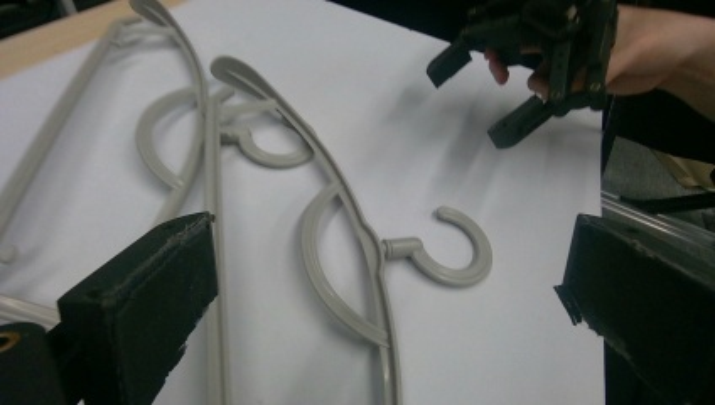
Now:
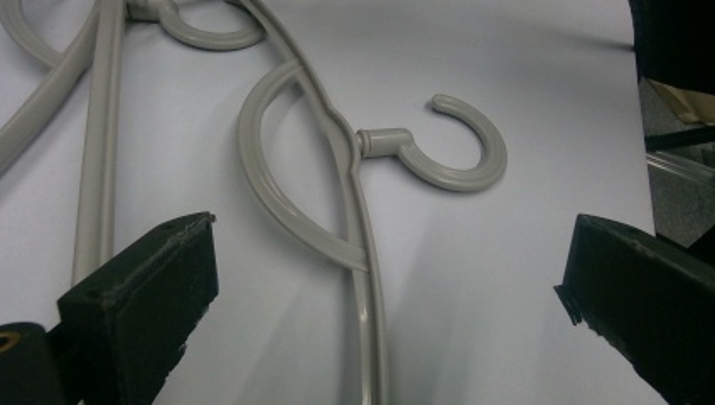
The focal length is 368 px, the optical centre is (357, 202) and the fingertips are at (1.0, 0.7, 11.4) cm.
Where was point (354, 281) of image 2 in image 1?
[380, 354]
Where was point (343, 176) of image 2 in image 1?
[372, 275]
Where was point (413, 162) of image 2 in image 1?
[422, 264]
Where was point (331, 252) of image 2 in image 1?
[364, 333]
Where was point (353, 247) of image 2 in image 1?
[379, 329]
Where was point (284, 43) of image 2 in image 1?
[328, 164]
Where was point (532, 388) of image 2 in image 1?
out of view
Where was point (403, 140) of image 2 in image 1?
[416, 247]
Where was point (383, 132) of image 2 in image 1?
[401, 241]
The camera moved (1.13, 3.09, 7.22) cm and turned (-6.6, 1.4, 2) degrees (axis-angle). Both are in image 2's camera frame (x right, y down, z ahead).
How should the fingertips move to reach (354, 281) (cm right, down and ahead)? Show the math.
Match in image 1: (380, 354)
Lens distortion: small, but the shift is too small to rely on once the turn is undone
Depth ≈ 14.2 cm
Right of the camera = (x - centre x) * depth / focal length = (354 - 357) * 14.2 / 368 = -0.1 cm
Down from the camera = (y - centre y) * depth / focal length = (281 - 202) * 14.2 / 368 = 3.0 cm
Offset = (right, down, depth) - fingertips = (-0.1, 3.0, 14.2) - (1.0, 0.7, 11.4) = (-1.1, 2.3, 2.8) cm
Between the fingers? no
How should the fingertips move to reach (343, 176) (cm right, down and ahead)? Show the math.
Match in image 1: (372, 275)
Lens distortion: small
Without the rotation = (372, 275) rotated by (6.6, -1.4, -2) degrees = (365, 231)
Disparity in y = 231 - 176 = 55 px
Pixels from centre = 231 - 202 = 29 px
Depth = (focal length * move down - pixels from centre * move ahead) / disparity = (368 * 3.09 - 29 * 7.22) / 55 = (1137.12 - 209.38) / 55 = 927.74 / 55 = 16.9 cm
Right of the camera = (x - centre x) * depth / focal length = (343 - 357) * 16.9 / 368 = -0.6 cm
Down from the camera = (y - centre y) * depth / focal length = (176 - 202) * 16.9 / 368 = -1.2 cm
Offset = (right, down, depth) - fingertips = (-0.6, -1.2, 16.9) - (1.0, 0.7, 11.4) = (-1.6, -1.9, 5.5) cm
Between the fingers? no
